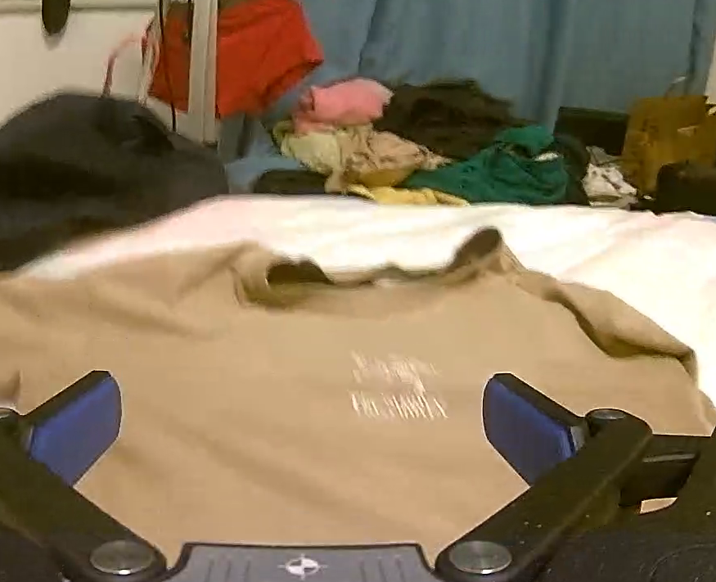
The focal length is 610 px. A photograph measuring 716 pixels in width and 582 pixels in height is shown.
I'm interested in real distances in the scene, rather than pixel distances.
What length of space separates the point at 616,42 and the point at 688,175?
0.75 m

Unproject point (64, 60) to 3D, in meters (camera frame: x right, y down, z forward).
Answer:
(-0.837, -0.651, 1.520)

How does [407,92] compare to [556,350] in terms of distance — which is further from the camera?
[407,92]

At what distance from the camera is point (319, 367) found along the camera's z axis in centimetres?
43.2

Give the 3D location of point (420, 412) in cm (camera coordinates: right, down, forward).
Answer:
(4.2, 8.1, 40.6)

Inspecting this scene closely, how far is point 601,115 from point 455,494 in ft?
5.75

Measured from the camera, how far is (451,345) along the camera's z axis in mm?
461

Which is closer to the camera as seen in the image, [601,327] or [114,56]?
[601,327]

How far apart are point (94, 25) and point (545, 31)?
4.372 ft

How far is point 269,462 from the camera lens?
1.146 ft

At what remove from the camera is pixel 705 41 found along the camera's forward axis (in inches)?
69.36

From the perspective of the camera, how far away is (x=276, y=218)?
0.68 meters

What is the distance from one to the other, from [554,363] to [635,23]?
5.608 ft

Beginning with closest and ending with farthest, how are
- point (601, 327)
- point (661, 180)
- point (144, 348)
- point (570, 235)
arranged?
point (144, 348), point (601, 327), point (570, 235), point (661, 180)

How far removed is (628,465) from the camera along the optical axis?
8.4 centimetres

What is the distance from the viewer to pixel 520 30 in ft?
5.39

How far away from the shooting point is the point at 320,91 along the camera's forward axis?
147.1cm
